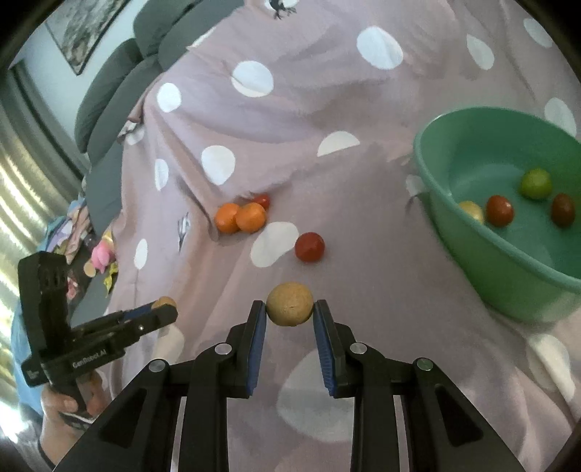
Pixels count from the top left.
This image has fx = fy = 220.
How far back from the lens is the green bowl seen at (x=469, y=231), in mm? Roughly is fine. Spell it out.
seventy-nine millimetres
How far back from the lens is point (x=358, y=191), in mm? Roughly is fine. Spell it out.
two hundred thirty millimetres
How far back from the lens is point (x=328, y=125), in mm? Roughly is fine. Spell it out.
three hundred one millimetres
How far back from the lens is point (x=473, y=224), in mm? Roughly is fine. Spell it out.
seventy-four millimetres
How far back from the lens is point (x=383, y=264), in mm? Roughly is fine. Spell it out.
one hundred fifty-six millimetres
